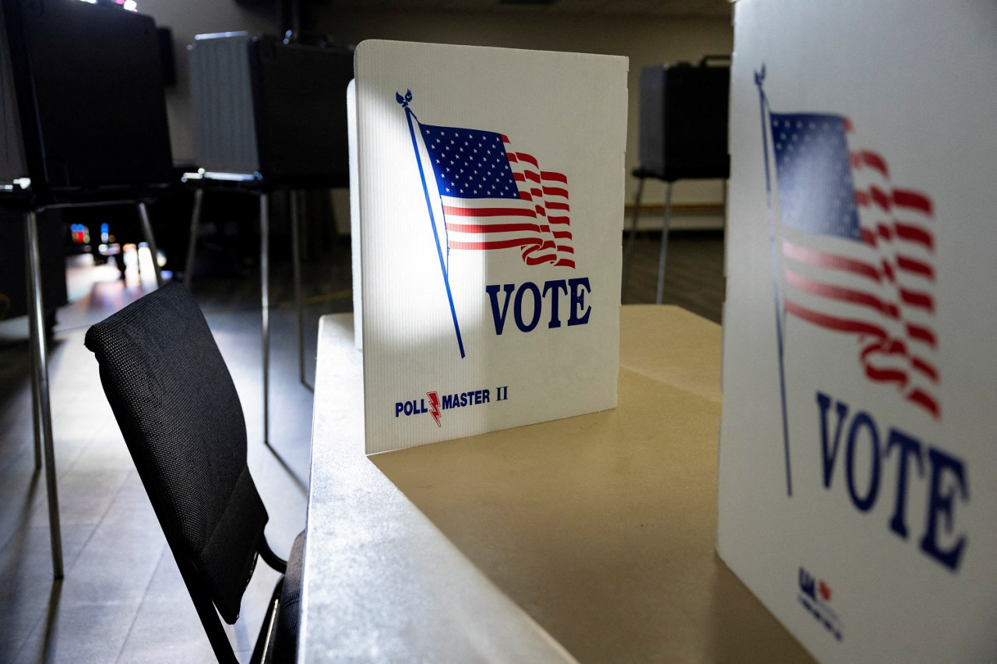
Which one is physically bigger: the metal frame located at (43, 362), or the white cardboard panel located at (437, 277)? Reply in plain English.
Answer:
The metal frame is larger.
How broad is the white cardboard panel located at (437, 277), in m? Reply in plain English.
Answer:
The white cardboard panel located at (437, 277): about 0.31 m.
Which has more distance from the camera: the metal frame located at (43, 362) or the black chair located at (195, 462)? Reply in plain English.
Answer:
The metal frame is further away.
